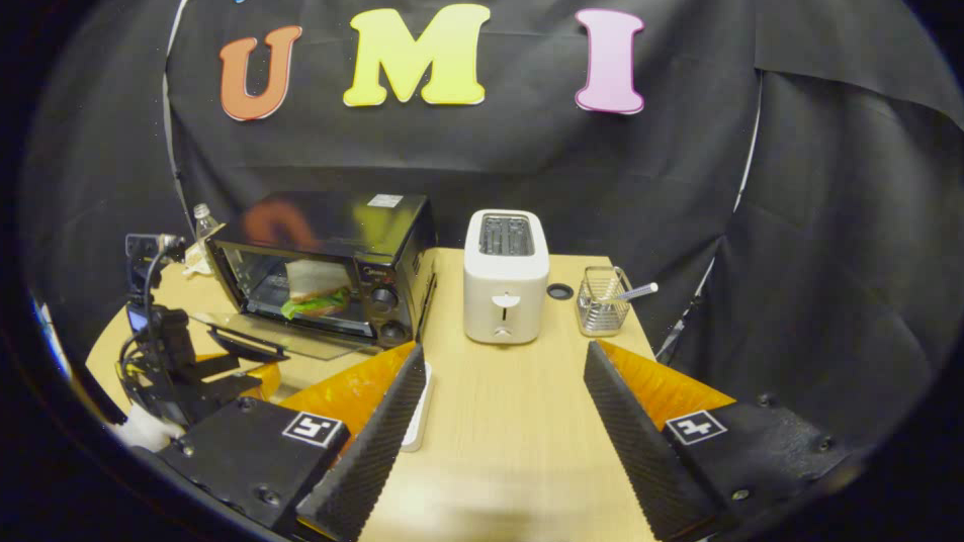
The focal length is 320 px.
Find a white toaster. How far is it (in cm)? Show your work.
Pixel: (504, 272)
Endpoints: (463, 276), (546, 276)
Span in pixels = 546 - 463 = 83 px
Actual span ≈ 10.5 cm
Distance from the camera = focal length * actual span / span in pixels = 320 * 10.5 / 83 = 40.5 cm
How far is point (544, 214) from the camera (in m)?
0.78
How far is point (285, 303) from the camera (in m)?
0.44
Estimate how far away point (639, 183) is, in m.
0.72
